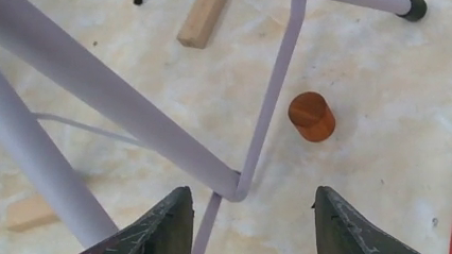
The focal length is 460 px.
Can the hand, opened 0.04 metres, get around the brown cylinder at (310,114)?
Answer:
yes
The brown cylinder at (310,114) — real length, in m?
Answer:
0.039 metres
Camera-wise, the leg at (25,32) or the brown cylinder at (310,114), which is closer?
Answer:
the leg
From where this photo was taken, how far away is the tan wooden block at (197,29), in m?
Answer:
0.434 metres
